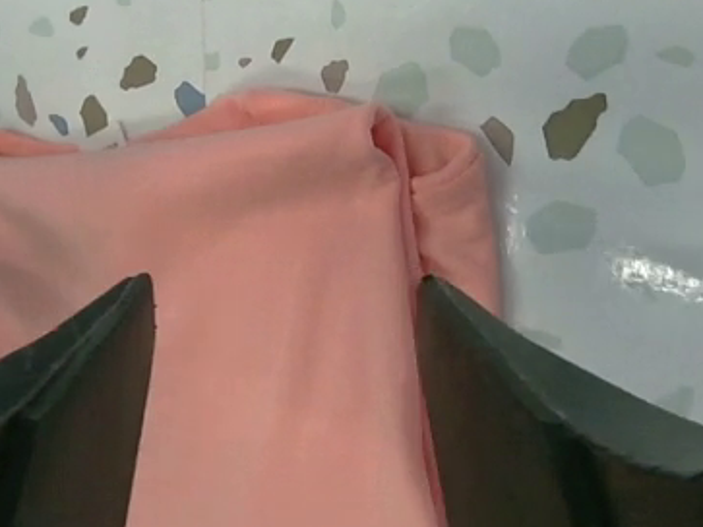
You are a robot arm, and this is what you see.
Input: Depth of the spot at pixel x=527, y=217 from the viewer? Tell me briefly.
Output: Maybe 21.4 centimetres.
Input: Which object lies further away from the lens, the spot at pixel x=638, y=372 or the spot at pixel x=136, y=289? Answer in a sentence.
Output: The spot at pixel x=638, y=372 is deeper.
Input: distance camera the spot at pixel x=589, y=14
Tell me briefly.
Output: 19.1 centimetres from the camera.
Input: The spot at pixel x=527, y=493 vs the spot at pixel x=467, y=462: is the first one farther from the camera?
Output: no
Input: Determine the distance from the spot at pixel x=527, y=493 to the spot at pixel x=638, y=372. Answer in a sentence.
Output: It comes to 13.9 centimetres.
Input: Camera distance of the spot at pixel x=492, y=237? Tell me briefly.
Output: About 21.8 centimetres from the camera.
